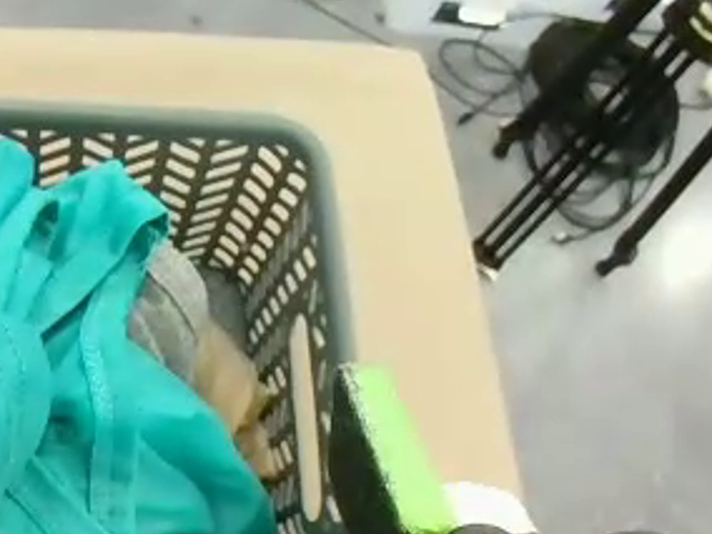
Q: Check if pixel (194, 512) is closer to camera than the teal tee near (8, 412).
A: No
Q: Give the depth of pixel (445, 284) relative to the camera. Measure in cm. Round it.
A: About 50 cm
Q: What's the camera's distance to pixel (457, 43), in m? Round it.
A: About 1.79 m
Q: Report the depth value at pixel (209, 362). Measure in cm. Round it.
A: About 35 cm
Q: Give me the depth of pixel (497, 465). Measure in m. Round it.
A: About 0.46 m
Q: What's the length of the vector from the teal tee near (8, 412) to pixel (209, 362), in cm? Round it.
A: About 16 cm
